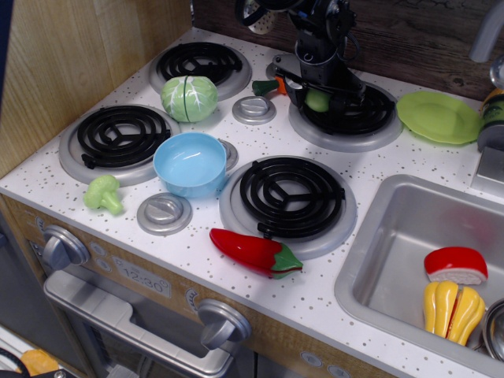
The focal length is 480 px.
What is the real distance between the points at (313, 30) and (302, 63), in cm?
5.6
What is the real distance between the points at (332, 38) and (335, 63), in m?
0.07
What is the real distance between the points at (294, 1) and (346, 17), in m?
0.11
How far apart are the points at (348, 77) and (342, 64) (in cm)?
1.7
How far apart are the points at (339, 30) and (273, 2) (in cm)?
11.0
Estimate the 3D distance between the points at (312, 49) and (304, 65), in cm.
3.3
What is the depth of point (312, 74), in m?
0.48
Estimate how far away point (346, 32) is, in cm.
43.4
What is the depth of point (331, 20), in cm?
39.1
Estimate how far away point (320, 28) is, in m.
0.42
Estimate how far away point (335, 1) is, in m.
0.39
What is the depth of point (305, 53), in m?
0.45
